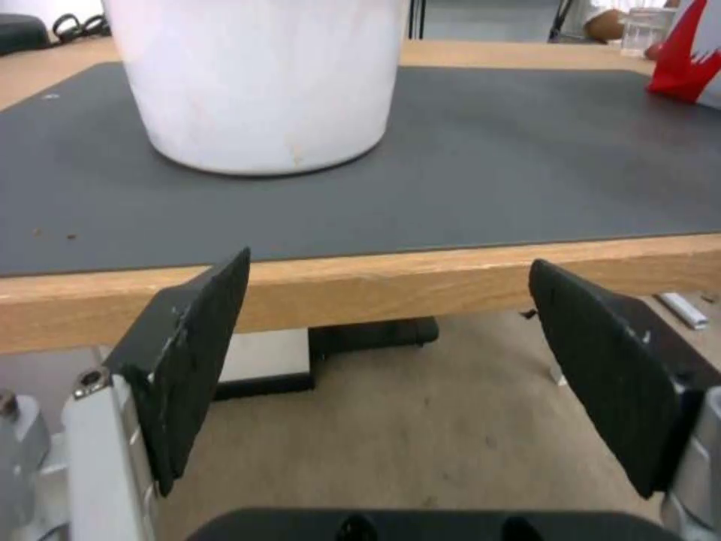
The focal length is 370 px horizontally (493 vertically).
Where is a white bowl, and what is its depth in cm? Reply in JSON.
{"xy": [263, 83], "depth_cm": 22.1}
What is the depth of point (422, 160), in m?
0.285
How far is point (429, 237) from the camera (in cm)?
20.8
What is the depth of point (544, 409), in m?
1.138
